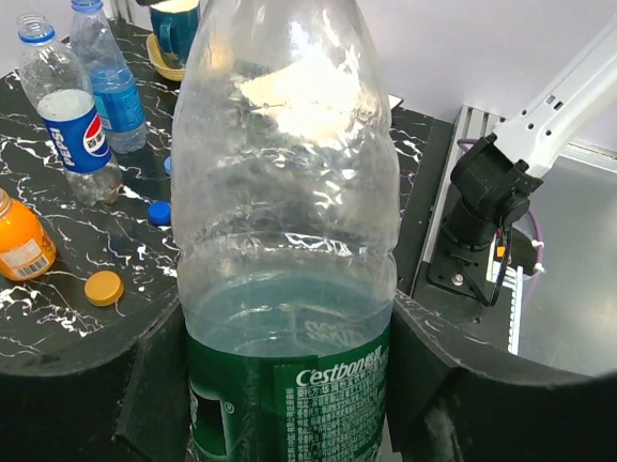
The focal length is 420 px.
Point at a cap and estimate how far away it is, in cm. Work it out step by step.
Pixel: (105, 289)
Edge pixels: (91, 276), (116, 301)
Size in pixels = √((116 - 91)² + (301 - 276)²) = 35 px
Real size ≈ 4.2 cm
Distance = focal length × real size / size in pixels = 420 × 4.2 / 35 = 50.4 cm
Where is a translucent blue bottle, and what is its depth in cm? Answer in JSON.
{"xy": [93, 43], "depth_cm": 48.5}
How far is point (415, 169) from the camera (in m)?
0.654
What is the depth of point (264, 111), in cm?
9.3
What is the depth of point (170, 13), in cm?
65.3
